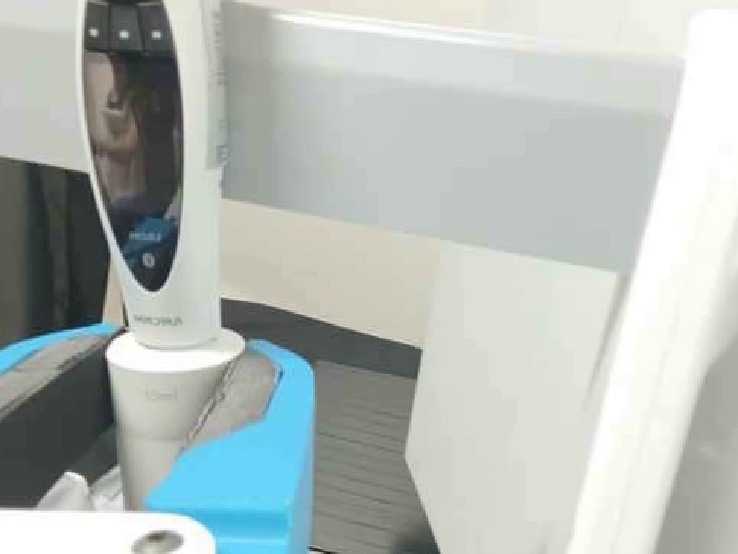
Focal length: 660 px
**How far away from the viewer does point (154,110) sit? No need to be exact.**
From the look of it, point (154,110) is 11 centimetres from the camera.

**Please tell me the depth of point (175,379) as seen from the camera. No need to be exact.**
Looking through the camera, point (175,379) is about 12 centimetres away.

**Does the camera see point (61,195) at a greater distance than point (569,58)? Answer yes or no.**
Yes

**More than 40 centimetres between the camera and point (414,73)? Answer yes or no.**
No

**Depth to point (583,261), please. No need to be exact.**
The estimated depth of point (583,261) from the camera is 17 centimetres.

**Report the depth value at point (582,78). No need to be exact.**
Measured from the camera, point (582,78) is 16 centimetres away.

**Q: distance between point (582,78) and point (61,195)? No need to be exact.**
distance from point (582,78) to point (61,195) is roughly 116 centimetres

